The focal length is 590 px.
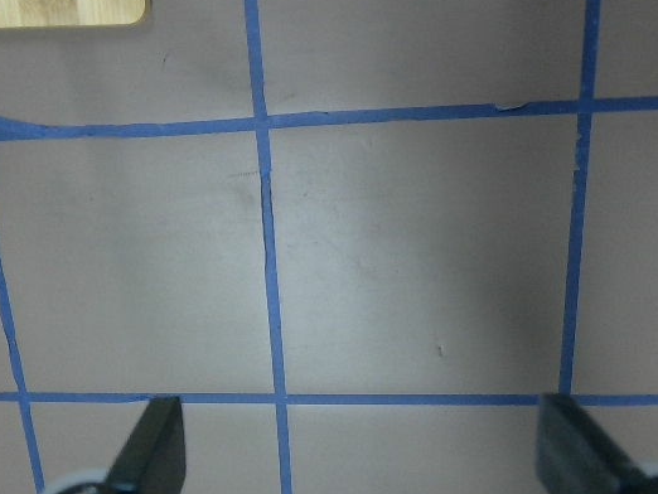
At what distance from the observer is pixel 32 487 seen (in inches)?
22.00

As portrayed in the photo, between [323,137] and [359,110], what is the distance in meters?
0.034

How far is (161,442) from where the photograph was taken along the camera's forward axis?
0.400ft

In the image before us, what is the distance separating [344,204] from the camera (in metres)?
0.466

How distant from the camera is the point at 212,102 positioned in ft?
1.485

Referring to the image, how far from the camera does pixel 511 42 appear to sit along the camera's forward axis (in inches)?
16.79

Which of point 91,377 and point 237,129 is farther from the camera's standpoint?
point 91,377

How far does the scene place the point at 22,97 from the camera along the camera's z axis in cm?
46.2

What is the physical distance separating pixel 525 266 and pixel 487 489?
208mm

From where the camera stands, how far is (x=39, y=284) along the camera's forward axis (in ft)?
1.648

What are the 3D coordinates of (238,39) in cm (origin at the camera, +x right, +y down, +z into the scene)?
(-6.7, -15.4, 44.0)

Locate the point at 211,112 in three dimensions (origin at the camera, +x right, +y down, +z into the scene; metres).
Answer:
(-0.091, -0.103, 0.455)

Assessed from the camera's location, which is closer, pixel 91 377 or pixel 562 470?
pixel 562 470

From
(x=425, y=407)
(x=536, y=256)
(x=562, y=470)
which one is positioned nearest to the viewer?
(x=562, y=470)

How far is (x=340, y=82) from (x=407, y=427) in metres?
0.295

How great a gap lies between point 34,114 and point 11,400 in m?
0.264

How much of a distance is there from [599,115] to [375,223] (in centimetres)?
18.1

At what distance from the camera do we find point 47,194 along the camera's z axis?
48.1cm

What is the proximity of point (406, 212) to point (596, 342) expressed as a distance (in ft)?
0.618

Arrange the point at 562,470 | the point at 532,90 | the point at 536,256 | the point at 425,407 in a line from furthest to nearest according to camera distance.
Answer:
the point at 425,407 → the point at 536,256 → the point at 532,90 → the point at 562,470

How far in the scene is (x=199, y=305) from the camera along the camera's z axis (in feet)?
1.629

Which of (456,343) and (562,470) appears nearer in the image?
(562,470)

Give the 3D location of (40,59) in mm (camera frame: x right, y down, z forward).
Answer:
(-222, -144, 453)
